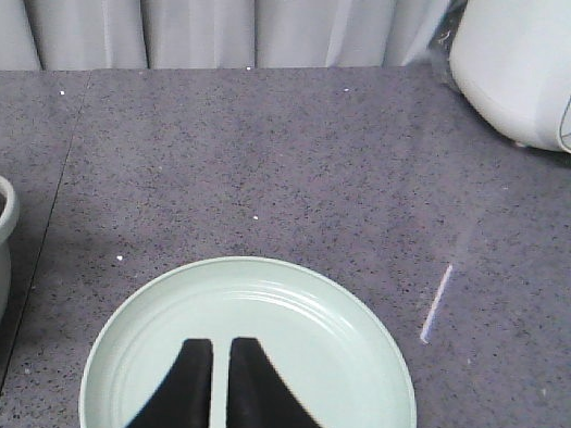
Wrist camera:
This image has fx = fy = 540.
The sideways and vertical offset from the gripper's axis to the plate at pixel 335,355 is 7.6cm to the right and 12.6cm down.
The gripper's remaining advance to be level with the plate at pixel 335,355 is 20.5cm.
